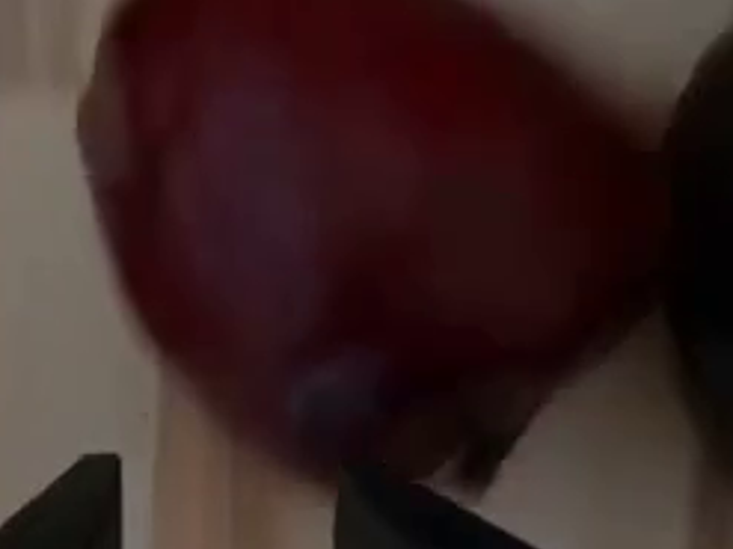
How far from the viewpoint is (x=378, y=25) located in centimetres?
13.2

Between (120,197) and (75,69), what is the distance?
6.5 centimetres

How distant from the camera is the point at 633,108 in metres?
0.179

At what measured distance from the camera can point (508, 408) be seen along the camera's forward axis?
0.138 metres

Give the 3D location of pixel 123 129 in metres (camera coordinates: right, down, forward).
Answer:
(-0.033, -0.020, 0.127)

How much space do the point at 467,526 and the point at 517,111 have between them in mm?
63

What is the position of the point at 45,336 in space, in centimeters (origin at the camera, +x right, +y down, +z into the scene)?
(-6.2, 1.2, 17.9)

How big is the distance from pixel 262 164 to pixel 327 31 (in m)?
0.020

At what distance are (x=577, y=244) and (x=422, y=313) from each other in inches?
0.86

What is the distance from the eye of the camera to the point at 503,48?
0.140 m

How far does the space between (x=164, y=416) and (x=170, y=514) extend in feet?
0.062

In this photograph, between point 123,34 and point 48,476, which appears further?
point 48,476

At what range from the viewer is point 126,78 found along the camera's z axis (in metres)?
0.130

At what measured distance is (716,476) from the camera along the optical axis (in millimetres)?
178

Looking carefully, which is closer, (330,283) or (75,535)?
(75,535)

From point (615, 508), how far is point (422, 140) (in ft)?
0.276

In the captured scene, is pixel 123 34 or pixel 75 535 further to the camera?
pixel 123 34

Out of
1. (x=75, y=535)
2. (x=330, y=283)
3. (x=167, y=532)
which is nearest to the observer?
(x=75, y=535)

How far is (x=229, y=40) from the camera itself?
12.6 centimetres

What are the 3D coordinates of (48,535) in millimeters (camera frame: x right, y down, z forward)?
(-27, 22, 78)

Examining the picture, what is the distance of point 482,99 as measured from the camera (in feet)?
0.431

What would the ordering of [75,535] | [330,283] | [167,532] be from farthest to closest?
1. [167,532]
2. [330,283]
3. [75,535]

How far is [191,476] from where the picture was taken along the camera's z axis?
0.178 metres
